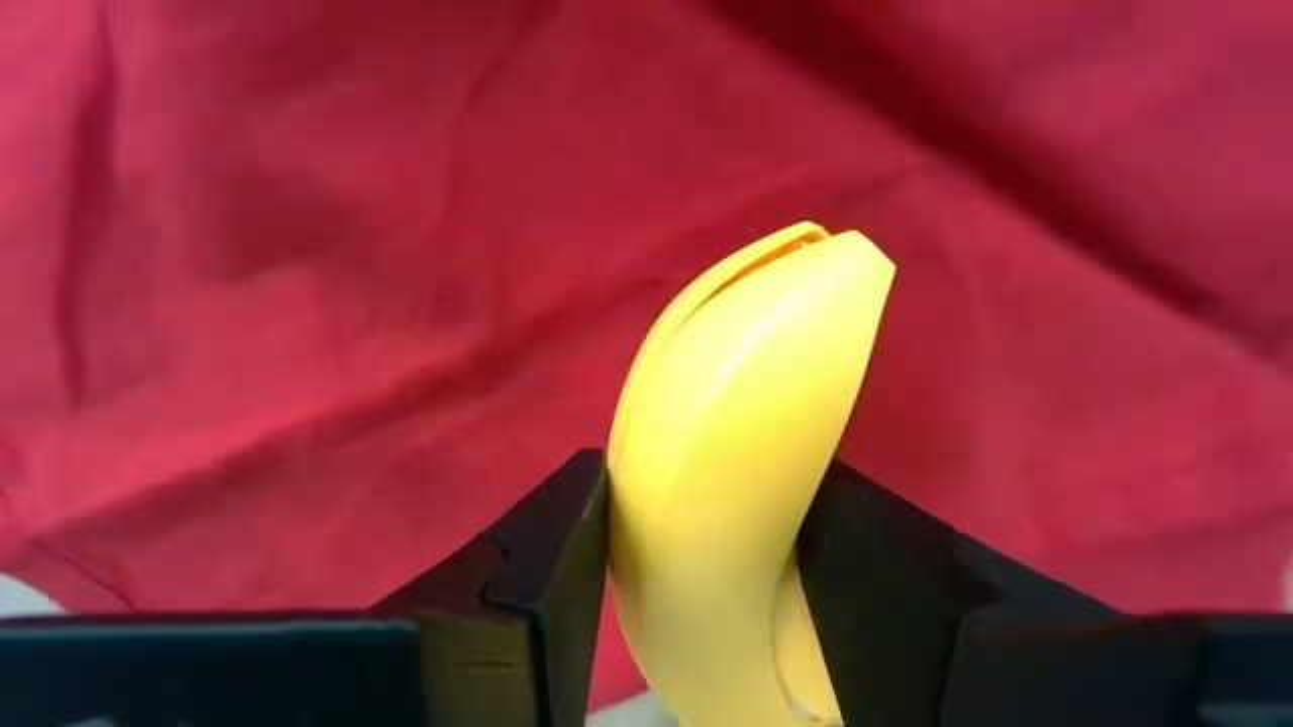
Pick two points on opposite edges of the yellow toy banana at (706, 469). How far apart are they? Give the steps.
Actual size ≈ 2.9 cm
Edges: (609, 458), (816, 483)
Size in pixels = √((816 - 609)² + (483 - 458)²) = 209 px
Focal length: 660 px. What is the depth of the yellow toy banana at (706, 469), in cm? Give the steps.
Distance from the camera = focal length · actual size / size in pixels = 660 · 2.9 / 209 = 9.2 cm
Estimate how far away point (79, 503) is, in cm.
14.3
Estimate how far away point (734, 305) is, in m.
0.09
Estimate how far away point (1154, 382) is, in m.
0.13
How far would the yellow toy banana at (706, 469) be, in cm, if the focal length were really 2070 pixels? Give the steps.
Distance from the camera = focal length · actual size / size in pixels = 2070 · 2.9 / 209 = 28.7 cm
